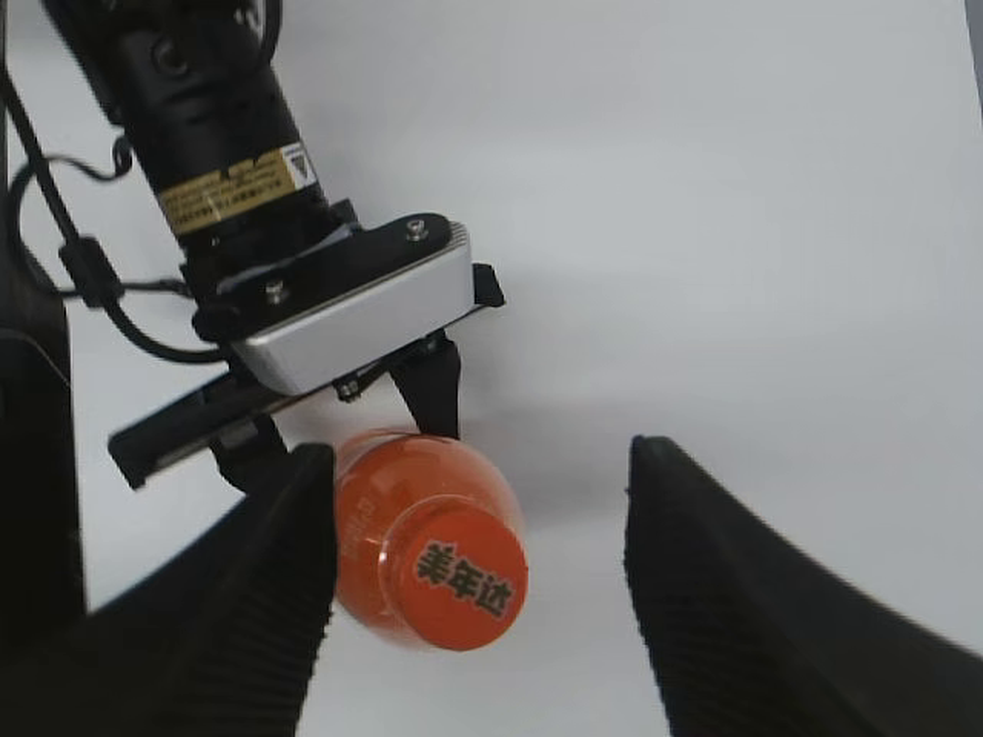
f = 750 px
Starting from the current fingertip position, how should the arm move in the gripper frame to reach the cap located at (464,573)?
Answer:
The fingertips need to go 5 millimetres to the left, 38 millimetres down and 26 millimetres forward.
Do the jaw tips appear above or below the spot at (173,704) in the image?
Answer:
In the image, the jaw tips are above the spot at (173,704).
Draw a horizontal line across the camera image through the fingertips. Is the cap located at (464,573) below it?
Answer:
Yes.
